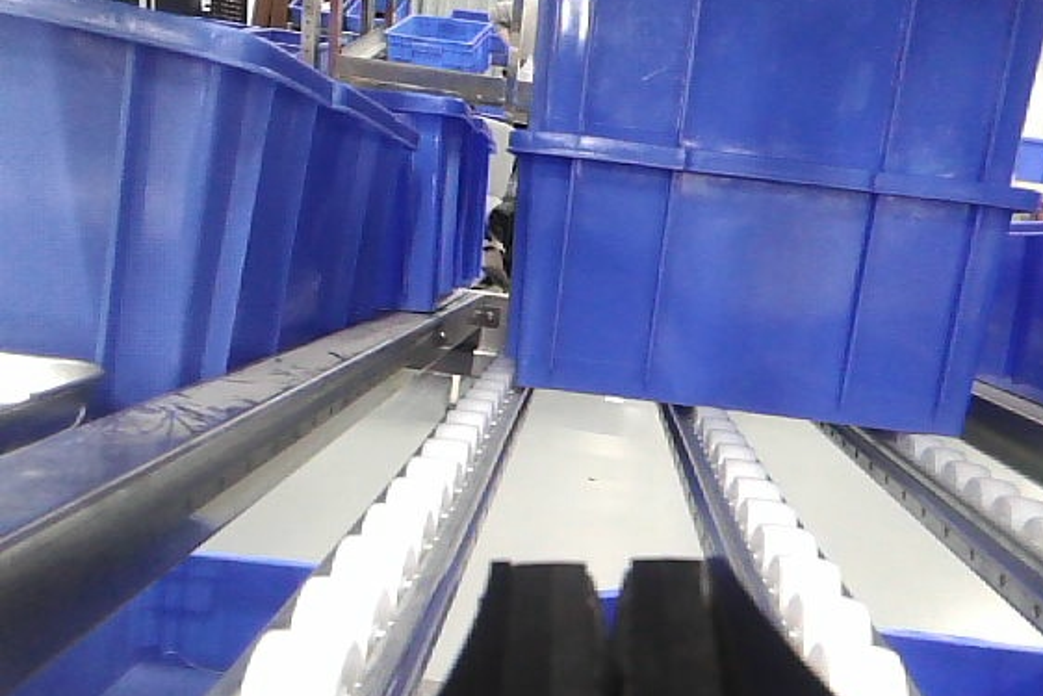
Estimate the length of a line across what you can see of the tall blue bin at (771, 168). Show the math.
Real size ~ 32.3 cm
Endpoints: (515, 138), (1034, 200)
Apparent size = sqrt((1034 - 515)**2 + (200 - 138)**2) = 523 px
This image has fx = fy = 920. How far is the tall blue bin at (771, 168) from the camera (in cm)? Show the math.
Depth = focal length * real size / apparent size = 920 * 32.3 / 523 = 56.8 cm
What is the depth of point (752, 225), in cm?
60.6
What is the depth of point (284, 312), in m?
0.525
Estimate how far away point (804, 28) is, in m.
0.591
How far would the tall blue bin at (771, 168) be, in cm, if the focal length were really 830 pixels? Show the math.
Depth = focal length * real size / apparent size = 830 * 32.3 / 523 = 51.3 cm
